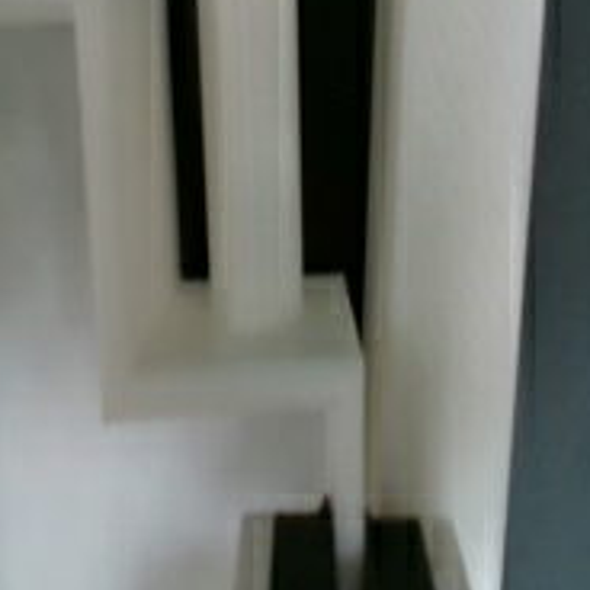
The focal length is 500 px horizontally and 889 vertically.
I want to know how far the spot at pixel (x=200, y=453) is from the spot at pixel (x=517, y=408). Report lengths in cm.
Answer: 6.9 centimetres
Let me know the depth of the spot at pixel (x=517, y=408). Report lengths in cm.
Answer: 11.1 centimetres
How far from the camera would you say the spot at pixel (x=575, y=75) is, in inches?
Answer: 4.0 inches
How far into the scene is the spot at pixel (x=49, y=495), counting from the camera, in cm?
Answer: 9.6 centimetres
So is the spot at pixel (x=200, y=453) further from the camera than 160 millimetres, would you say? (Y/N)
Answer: N
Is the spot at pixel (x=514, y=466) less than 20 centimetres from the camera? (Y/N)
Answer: Y
